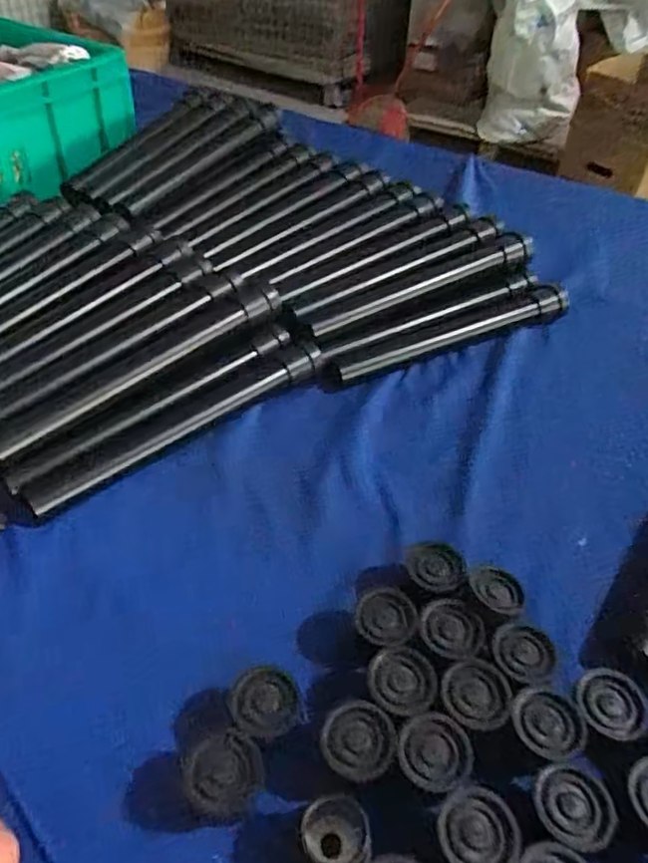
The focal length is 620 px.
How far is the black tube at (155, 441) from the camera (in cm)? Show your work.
Opposite edges: (27, 503), (319, 350)
Physical size: about 24.9 cm
Apparent size = sqrt((319 - 27)^2 + (503 - 350)^2) = 330 px
Distance from the camera = focal length * physical size / apparent size = 620 * 24.9 / 330 = 46.8 cm
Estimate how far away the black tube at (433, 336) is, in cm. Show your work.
Opposite edges: (321, 374), (566, 293)
Physical size: about 23.0 cm
Apparent size = sqrt((566 - 321)^2 + (374 - 293)^2) = 258 px
Distance from the camera = focal length * physical size / apparent size = 620 * 23.0 / 258 = 55.3 cm
